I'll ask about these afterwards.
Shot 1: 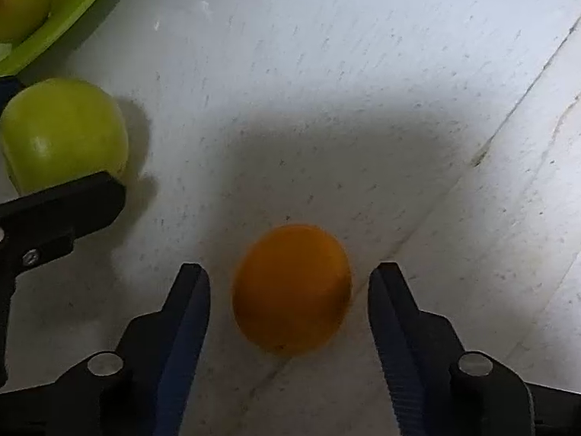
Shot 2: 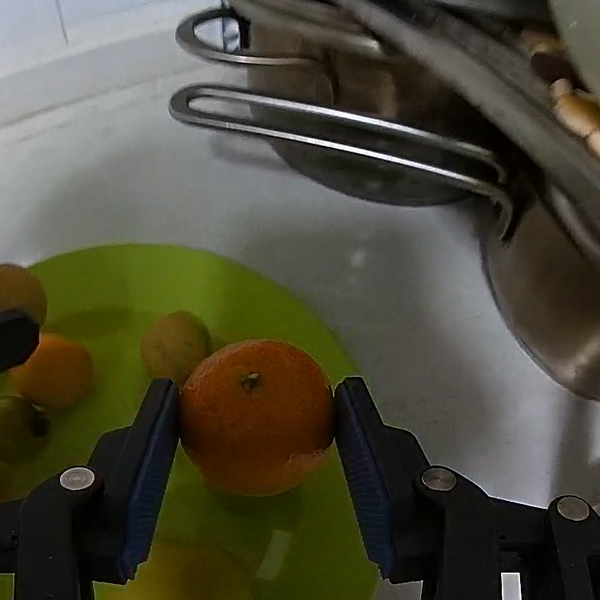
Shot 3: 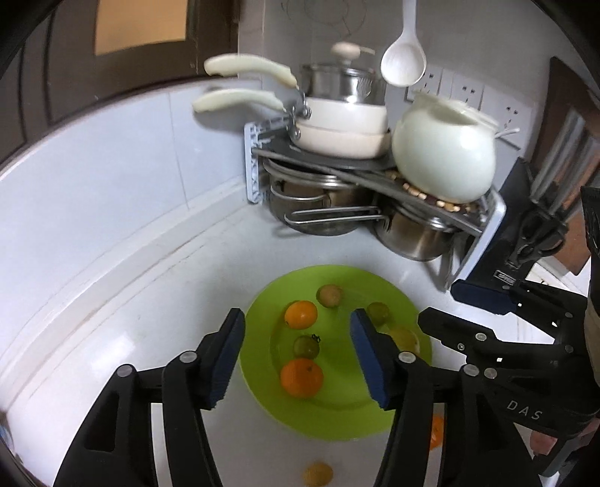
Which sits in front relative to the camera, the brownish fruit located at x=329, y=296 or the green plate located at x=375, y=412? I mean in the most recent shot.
green plate

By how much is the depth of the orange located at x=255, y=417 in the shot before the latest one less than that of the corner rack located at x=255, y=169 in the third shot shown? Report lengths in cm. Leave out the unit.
29.0

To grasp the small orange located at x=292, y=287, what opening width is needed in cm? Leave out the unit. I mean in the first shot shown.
3.2

